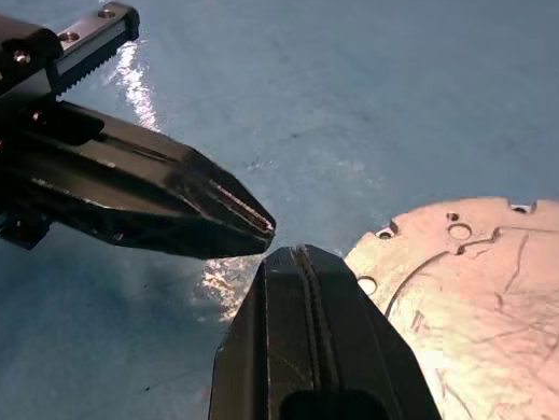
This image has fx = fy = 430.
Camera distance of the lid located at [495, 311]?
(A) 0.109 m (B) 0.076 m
A
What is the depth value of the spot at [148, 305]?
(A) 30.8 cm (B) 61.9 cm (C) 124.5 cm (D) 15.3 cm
D
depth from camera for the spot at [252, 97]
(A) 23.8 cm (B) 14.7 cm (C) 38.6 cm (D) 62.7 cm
A
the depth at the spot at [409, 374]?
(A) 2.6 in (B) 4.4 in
A
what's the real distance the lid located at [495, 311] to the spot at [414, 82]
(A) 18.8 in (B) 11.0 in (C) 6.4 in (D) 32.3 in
C
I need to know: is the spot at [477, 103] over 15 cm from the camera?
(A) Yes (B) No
A
